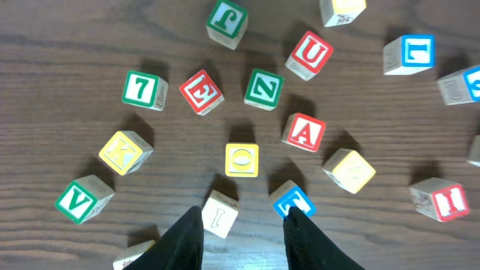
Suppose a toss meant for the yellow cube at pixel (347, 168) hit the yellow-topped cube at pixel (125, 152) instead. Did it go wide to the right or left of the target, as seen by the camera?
left
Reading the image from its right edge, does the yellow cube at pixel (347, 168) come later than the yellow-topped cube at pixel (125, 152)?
no
